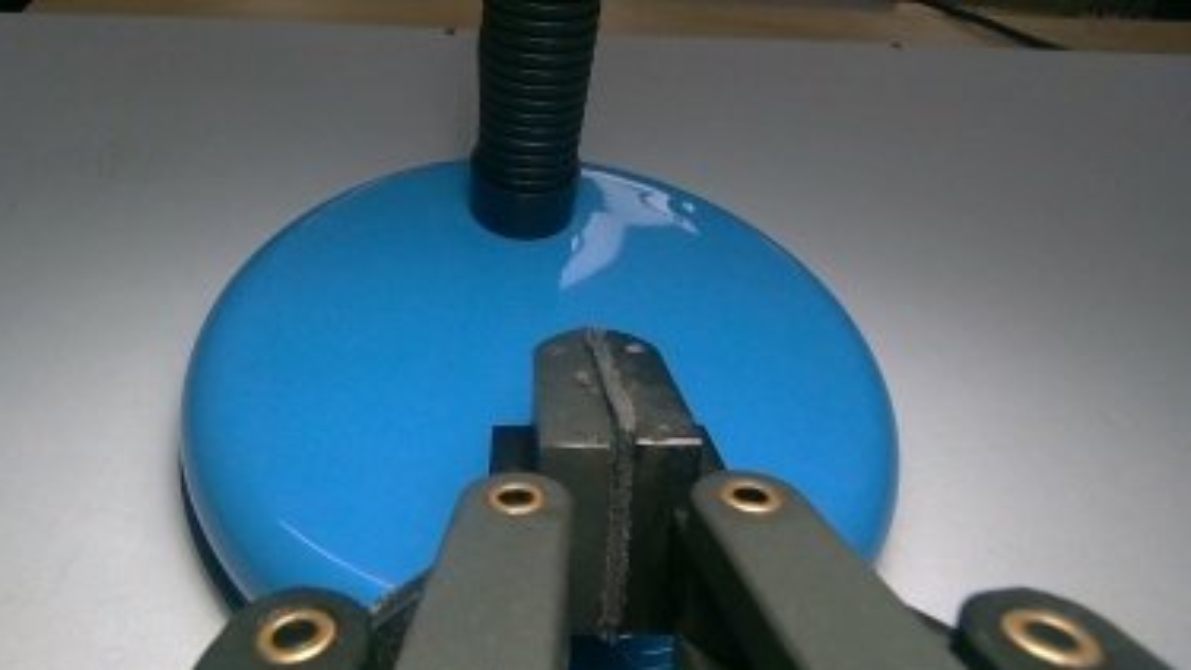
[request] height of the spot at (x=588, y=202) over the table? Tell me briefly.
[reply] It's 2.6 cm up.
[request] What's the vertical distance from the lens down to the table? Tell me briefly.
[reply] The camera is at 12.0 cm.
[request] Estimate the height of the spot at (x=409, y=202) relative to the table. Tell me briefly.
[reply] It's 2.6 cm up.
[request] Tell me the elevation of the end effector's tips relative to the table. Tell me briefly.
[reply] The drop is 3.7 cm.
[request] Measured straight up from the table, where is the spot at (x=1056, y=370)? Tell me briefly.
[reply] Its height is 0.0 cm.
